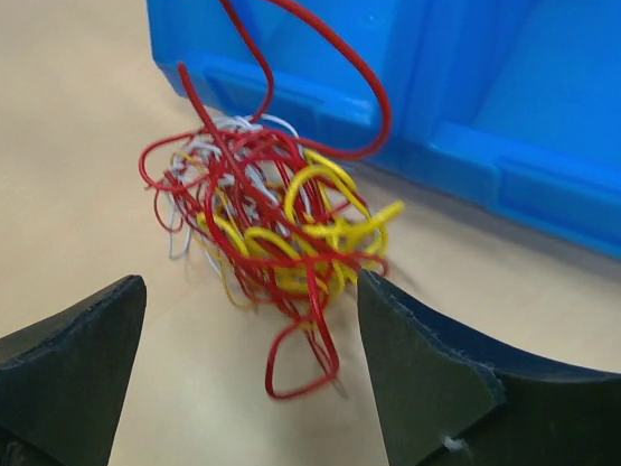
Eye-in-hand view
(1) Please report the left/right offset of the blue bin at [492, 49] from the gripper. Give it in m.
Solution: right by 0.115 m
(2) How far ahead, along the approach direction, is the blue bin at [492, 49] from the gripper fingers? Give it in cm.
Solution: 11.9 cm
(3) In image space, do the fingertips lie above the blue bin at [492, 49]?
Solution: no
